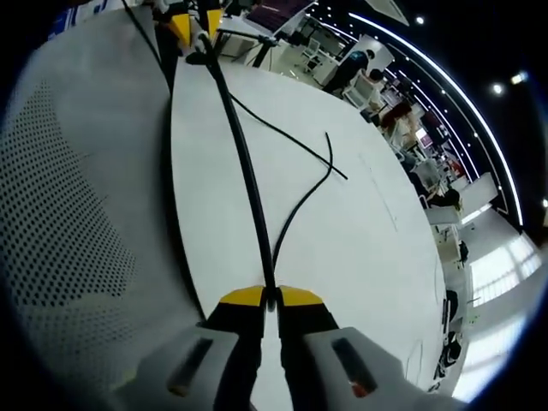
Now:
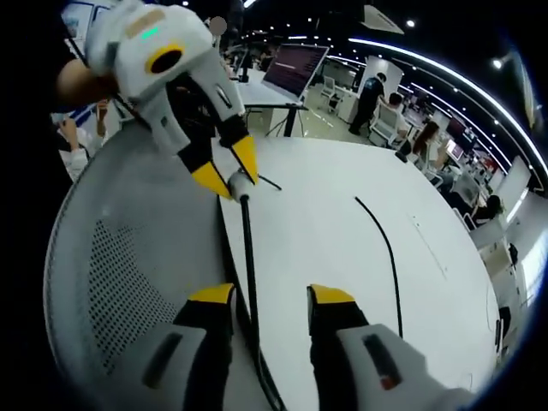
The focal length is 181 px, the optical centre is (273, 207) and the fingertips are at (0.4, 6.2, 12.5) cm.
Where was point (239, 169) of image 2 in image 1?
[202, 34]
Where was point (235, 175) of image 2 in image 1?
[198, 36]
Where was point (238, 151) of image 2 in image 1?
[209, 16]
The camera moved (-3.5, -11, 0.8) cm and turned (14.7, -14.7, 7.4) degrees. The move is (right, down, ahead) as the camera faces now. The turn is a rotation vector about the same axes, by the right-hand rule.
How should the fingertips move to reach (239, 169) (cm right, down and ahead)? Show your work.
In image 1: (202, 34)
Lens distortion: too large to triangulate
Depth ≈ 17.4 cm
Right of the camera = (x − centre x) × depth / focal length = (239 − 273) × 17.4 / 181 = -3.3 cm
Down from the camera = (y − centre y) × depth / focal length = (169 − 207) × 17.4 / 181 = -3.7 cm
From the fingertips = (right, down, depth) − fingertips = (-3.3, -3.7, 17.4) − (0.4, 6.2, 12.5) = (-3.7, -9.9, 4.9) cm
Between the fingers? no
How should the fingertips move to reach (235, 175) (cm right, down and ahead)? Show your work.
In image 1: (198, 36)
Lens distortion: too large to triangulate
Depth ≈ 17.0 cm
Right of the camera = (x − centre x) × depth / focal length = (235 − 273) × 17.0 / 181 = -3.6 cm
Down from the camera = (y − centre y) × depth / focal length = (175 − 207) × 17.0 / 181 = -3.0 cm
From the fingertips = (right, down, depth) − fingertips = (-3.6, -3.0, 17.0) − (0.4, 6.2, 12.5) = (-4.0, -9.2, 4.5) cm
Between the fingers? no
